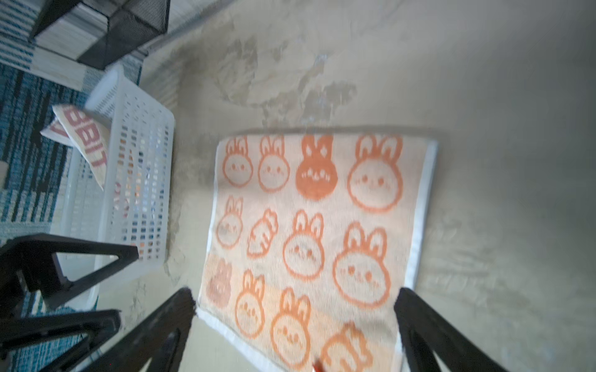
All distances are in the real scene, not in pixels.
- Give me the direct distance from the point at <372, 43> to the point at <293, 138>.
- 0.120 m
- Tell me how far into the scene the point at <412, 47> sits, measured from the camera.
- 0.188 m
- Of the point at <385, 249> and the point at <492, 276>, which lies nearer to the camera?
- The point at <492, 276>
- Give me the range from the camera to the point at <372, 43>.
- 0.210 m
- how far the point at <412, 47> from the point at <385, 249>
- 0.170 m
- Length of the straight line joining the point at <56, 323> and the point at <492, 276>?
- 0.273 m
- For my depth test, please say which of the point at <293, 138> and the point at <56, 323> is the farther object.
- The point at <293, 138>
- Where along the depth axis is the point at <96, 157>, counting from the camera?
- 0.451 m
